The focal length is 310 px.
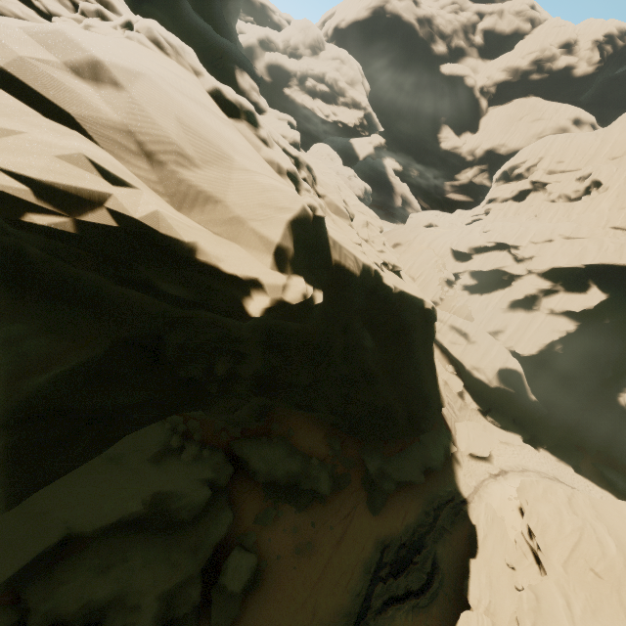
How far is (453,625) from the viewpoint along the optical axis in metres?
15.6

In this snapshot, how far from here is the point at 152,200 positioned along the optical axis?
5.33 m

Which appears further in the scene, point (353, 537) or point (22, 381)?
point (353, 537)

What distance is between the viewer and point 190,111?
24.3 feet

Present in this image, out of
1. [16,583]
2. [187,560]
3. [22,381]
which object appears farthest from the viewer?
[187,560]

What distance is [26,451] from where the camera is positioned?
475cm

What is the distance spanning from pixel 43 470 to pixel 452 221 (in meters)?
60.4

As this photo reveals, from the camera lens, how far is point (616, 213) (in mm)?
33875

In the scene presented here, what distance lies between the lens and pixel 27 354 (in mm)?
5027

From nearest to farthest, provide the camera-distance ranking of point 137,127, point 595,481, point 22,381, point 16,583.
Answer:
point 22,381 → point 137,127 → point 16,583 → point 595,481

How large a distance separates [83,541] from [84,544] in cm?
12

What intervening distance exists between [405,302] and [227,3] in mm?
53923

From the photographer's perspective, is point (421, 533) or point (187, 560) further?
point (421, 533)

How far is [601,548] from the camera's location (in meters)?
15.5

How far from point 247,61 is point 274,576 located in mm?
47359

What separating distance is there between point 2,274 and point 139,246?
2463 millimetres

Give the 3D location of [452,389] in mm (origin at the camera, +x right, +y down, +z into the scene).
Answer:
(14083, 7758, 31625)

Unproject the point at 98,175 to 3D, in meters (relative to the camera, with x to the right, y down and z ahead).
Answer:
(-3.28, -2.10, 4.78)

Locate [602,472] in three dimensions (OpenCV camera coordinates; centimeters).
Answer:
(2740, 1516, 2967)

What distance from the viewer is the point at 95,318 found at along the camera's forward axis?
588 cm

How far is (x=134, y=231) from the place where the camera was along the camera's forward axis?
493 cm

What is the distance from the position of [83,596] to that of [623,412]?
129ft

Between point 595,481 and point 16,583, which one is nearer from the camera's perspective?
point 16,583
